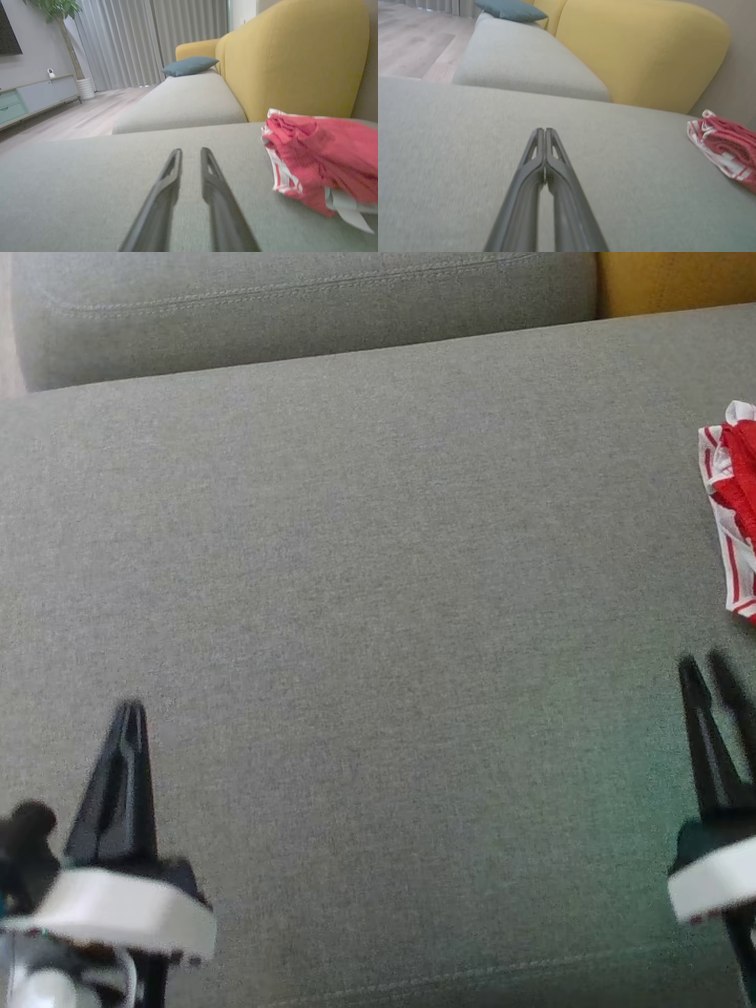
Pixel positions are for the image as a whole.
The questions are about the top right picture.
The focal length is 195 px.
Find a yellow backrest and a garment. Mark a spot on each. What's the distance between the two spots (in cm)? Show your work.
Yellow backrest: pixel (639, 44), depth ≈ 68.0 cm
Garment: pixel (743, 153), depth ≈ 32.6 cm
Offset in the image plane ≈ 31.9 cm
Depth offset = 68.0 - 32.6 = 35.4 cm
Distance = √(offset in the image plane² + depth offset²) = √(31.9² + 35.4²) = 47.7 cm
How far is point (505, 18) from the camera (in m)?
1.50
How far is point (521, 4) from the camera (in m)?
1.69
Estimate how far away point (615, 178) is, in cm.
27.2
